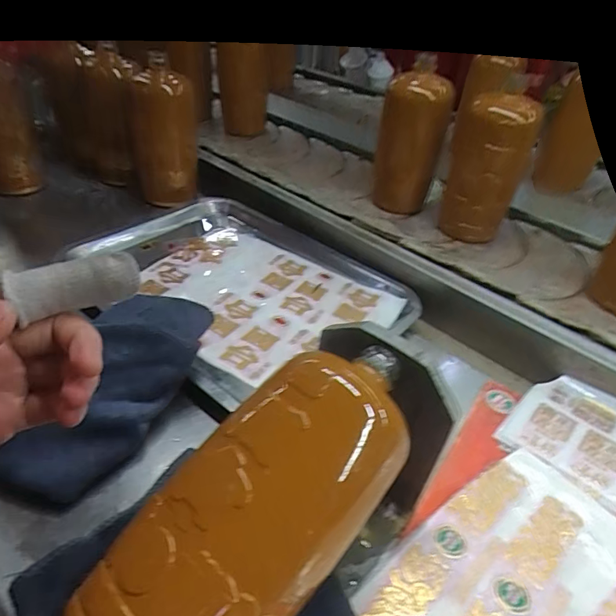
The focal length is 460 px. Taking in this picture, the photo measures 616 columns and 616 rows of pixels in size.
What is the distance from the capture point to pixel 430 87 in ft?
1.893

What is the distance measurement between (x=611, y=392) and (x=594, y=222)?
0.329m

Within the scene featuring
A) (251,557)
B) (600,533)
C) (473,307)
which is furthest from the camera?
(473,307)

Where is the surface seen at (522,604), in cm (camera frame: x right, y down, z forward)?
(13.2, 18.3, 28.1)

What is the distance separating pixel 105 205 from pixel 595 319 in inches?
26.47

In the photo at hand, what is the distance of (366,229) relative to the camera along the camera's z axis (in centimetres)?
60.3

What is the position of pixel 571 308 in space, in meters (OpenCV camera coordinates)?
(0.288, 0.000, 0.498)

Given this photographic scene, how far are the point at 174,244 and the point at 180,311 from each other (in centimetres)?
22.2

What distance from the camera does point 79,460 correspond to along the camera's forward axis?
1.048 ft

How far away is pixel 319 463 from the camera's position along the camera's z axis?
20.4 centimetres

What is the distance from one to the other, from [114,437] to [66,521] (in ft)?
0.194

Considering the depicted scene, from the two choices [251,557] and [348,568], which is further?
[348,568]

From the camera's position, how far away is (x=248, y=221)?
65.0cm

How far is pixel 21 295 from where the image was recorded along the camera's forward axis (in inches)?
8.36

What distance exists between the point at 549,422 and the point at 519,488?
87 millimetres

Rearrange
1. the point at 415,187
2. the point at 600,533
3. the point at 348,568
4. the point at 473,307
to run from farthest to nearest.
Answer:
the point at 415,187 → the point at 473,307 → the point at 600,533 → the point at 348,568

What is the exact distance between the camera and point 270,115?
93.6 cm

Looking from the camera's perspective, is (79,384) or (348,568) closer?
(79,384)

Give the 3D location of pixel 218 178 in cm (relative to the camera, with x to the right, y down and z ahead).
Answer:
(-13.3, -19.1, 67.5)

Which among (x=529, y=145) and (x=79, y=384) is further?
(x=529, y=145)

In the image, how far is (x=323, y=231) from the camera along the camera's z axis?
2.003 ft

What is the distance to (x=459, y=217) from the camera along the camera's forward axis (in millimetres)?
574

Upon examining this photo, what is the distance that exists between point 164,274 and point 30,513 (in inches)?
11.21
